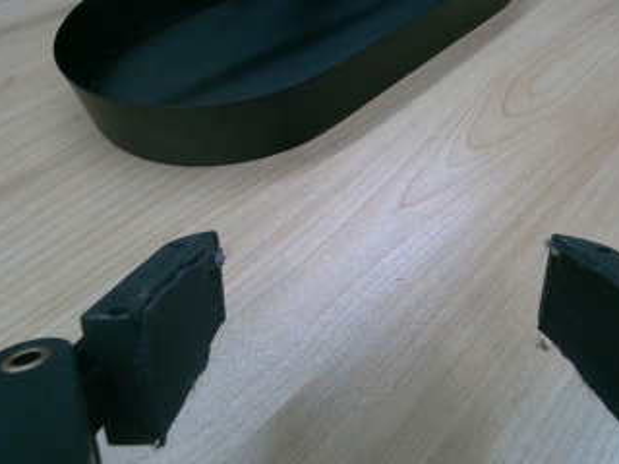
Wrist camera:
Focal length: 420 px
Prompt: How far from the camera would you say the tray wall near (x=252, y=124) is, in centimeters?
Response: Roughly 17.2 cm.

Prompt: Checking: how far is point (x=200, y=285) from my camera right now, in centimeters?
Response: Roughly 8.7 cm.

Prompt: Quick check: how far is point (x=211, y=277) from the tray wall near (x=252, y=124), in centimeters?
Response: Roughly 9.6 cm.

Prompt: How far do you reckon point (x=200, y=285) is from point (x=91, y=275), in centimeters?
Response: Roughly 9.0 cm.

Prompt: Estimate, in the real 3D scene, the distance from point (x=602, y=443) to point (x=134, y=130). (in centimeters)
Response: Roughly 19.4 cm.

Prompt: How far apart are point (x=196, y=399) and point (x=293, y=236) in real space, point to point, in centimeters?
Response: Roughly 6.3 cm.

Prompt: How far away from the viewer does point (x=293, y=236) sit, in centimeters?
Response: Roughly 15.8 cm.

